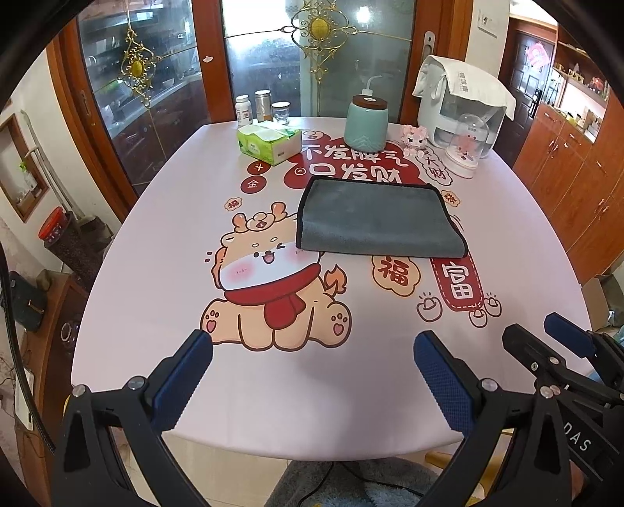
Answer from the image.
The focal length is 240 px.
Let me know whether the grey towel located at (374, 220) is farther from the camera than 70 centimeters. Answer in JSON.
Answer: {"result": false}
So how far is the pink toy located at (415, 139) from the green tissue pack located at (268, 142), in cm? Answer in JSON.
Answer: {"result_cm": 37.8}
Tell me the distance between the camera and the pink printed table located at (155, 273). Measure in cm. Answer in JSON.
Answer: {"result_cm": 35.8}
